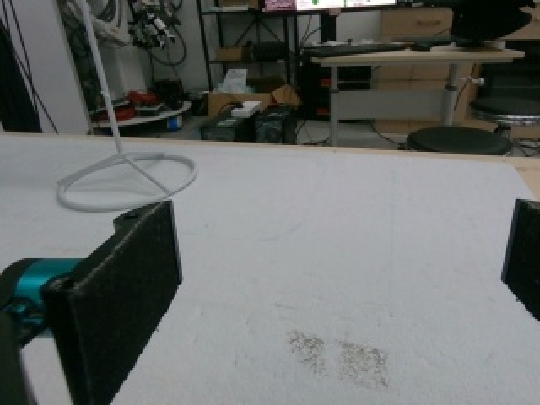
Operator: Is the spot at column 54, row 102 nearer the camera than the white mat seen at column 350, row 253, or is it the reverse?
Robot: The white mat seen at column 350, row 253 is nearer.
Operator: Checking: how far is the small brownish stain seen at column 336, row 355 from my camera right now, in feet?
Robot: That's 0.6 feet.
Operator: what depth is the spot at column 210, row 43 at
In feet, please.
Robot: The camera is 10.3 feet from the spot at column 210, row 43.
